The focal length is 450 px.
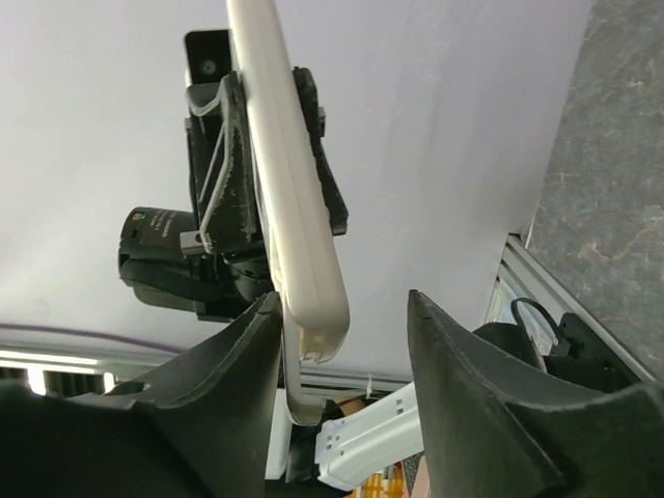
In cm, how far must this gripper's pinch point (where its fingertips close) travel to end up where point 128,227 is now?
18.8

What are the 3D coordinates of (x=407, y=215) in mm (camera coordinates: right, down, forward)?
(114, -51, 673)

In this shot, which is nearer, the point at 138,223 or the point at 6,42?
the point at 138,223

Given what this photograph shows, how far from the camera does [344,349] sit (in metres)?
0.765

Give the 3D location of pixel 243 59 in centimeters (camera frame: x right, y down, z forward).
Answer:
(-2.8, -6.1, 14.5)

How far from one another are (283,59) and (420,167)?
524 millimetres

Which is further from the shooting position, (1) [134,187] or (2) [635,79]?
(1) [134,187]

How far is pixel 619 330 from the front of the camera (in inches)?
16.03

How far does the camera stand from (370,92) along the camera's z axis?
0.607 meters

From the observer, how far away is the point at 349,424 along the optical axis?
470mm

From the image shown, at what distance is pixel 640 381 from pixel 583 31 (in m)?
0.445

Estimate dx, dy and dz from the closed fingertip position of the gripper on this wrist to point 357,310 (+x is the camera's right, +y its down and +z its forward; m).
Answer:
(0.038, 0.084, 0.587)

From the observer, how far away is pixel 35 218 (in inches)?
26.89

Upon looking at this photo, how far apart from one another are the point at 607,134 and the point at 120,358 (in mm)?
770

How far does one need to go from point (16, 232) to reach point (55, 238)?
58 millimetres

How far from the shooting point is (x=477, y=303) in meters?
0.731

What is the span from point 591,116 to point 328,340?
50.5cm

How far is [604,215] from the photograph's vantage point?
44.9cm

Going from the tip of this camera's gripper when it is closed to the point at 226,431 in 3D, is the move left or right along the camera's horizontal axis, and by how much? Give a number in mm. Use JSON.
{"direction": "left", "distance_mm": 24}

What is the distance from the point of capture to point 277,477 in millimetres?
473

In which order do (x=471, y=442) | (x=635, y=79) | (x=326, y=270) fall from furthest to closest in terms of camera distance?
(x=635, y=79) → (x=326, y=270) → (x=471, y=442)

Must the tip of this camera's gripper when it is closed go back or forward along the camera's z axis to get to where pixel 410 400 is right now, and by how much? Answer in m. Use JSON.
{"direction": "forward", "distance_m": 0.272}

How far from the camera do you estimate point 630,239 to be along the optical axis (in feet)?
1.336

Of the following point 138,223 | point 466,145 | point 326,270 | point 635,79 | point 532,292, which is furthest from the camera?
point 466,145

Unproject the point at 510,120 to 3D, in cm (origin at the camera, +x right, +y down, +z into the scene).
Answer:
(25.1, -17.9, 61.5)

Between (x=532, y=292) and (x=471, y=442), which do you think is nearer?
(x=471, y=442)

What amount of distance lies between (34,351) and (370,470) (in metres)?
0.617
